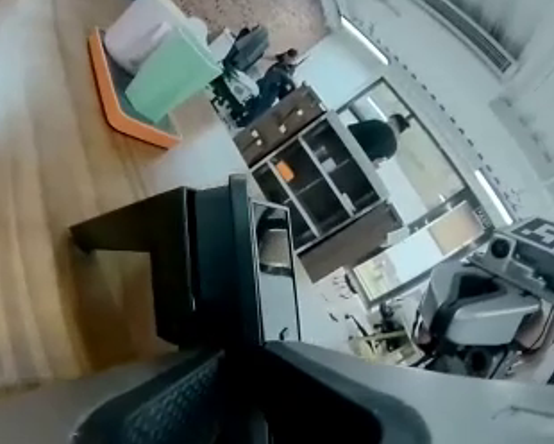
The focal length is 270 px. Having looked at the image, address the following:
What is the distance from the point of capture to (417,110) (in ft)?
12.23

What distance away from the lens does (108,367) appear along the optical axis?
0.380 ft

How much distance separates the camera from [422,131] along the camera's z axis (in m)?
3.81

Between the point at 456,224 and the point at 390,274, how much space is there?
4.033 ft

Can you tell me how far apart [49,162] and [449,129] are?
456.3cm

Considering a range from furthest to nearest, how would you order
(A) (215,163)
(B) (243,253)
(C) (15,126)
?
(A) (215,163), (C) (15,126), (B) (243,253)

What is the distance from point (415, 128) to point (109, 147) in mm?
4494

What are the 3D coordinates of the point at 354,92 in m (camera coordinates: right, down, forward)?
(1.344, -2.115, 4.169)

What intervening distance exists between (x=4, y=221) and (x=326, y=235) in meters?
2.03

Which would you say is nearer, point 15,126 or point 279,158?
point 15,126

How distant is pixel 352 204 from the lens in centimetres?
195.3

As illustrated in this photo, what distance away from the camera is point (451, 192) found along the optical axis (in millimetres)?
3738

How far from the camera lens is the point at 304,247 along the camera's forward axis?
83.61 inches

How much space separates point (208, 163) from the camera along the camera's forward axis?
1.202 feet

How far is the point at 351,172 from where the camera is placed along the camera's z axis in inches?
75.39

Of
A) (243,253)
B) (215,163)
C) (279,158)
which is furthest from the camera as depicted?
(279,158)

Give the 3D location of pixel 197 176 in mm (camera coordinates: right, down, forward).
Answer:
(-98, -56, 319)

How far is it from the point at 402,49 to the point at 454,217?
2506mm

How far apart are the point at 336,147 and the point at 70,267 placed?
1.94m

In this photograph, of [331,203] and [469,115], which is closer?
[331,203]

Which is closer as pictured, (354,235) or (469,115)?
(354,235)

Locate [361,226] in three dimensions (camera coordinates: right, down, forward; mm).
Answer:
(626, 37, 1990)

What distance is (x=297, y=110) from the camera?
1836mm
